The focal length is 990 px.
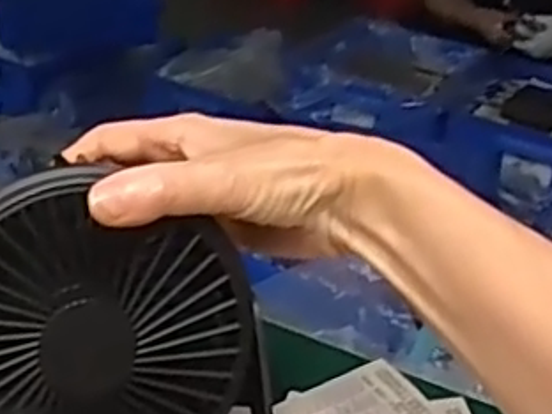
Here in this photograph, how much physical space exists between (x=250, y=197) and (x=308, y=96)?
1.612 m

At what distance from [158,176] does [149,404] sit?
9.1 centimetres

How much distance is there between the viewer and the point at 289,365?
0.538 m

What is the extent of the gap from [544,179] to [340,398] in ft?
4.684

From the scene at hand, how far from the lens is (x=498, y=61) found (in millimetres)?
2178

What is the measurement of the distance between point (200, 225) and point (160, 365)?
0.182 feet

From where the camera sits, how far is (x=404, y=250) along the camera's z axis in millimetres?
362

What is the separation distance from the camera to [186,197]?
13.63 inches

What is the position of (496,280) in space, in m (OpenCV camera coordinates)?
(0.071, 0.024, 0.340)

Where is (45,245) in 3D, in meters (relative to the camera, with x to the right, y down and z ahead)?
(-0.094, 0.016, 0.398)

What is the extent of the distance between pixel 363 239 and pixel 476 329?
0.053 m

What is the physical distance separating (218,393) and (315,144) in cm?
10.2

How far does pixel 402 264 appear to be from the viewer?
1.192 feet

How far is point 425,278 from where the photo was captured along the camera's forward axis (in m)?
0.357

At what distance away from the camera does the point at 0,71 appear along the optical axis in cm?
235.7

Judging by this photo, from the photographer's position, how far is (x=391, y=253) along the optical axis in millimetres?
365

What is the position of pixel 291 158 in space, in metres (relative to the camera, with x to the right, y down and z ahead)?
(0.005, -0.018, 0.364)

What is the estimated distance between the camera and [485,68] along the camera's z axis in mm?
2161
